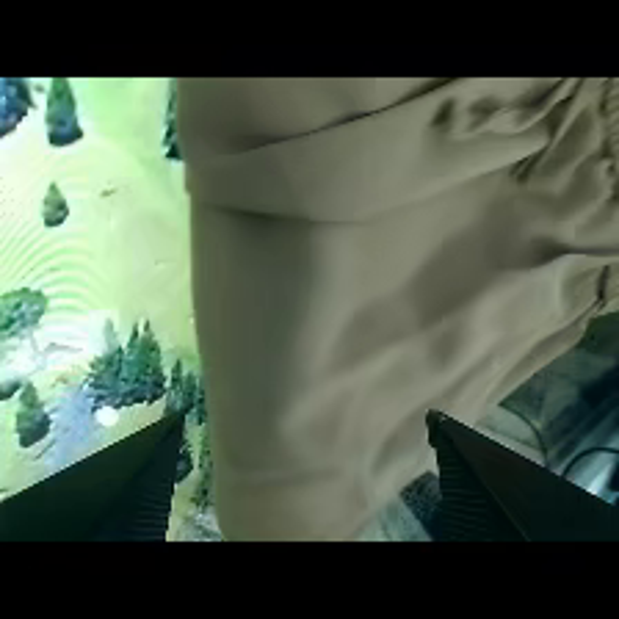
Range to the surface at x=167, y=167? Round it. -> 8 in
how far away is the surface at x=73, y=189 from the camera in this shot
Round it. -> 7 in
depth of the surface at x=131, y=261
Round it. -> 8 in
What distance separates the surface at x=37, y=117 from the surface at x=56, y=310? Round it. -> 2 in
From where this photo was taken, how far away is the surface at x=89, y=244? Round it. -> 7 in
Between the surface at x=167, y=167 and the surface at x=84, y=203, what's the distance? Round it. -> 1 in
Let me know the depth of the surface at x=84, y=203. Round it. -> 7 in
